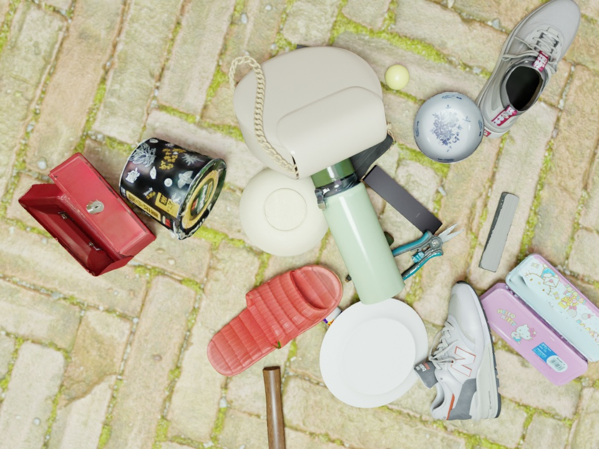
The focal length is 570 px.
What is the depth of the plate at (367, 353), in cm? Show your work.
Edge pixels: (373, 304), (373, 407)
True size across the line of sight ~ 16.8 cm
Apparent size = 407 - 304 = 103 px
Depth = focal length * true size / apparent size = 570 * 16.8 / 103 = 93.0 cm
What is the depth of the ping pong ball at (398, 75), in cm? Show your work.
Edge pixels: (397, 64), (397, 90)
True size across the line of sight ~ 4.3 cm
Apparent size = 90 - 64 = 26 px
Depth = focal length * true size / apparent size = 570 * 4.3 / 26 = 94.3 cm
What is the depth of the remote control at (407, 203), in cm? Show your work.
Edge pixels: (368, 172), (436, 230)
True size across the line of sight ~ 14.9 cm
Apparent size = sqrt((436 - 368)**2 + (230 - 172)**2) = 89 px
Depth = focal length * true size / apparent size = 570 * 14.9 / 89 = 95.4 cm
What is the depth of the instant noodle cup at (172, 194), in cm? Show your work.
Edge pixels: (127, 160), (213, 206)
True size across the line of sight ~ 14.7 cm
Apparent size = sqrt((213 - 127)**2 + (206 - 160)**2) = 98 px
Depth = focal length * true size / apparent size = 570 * 14.7 / 98 = 85.5 cm
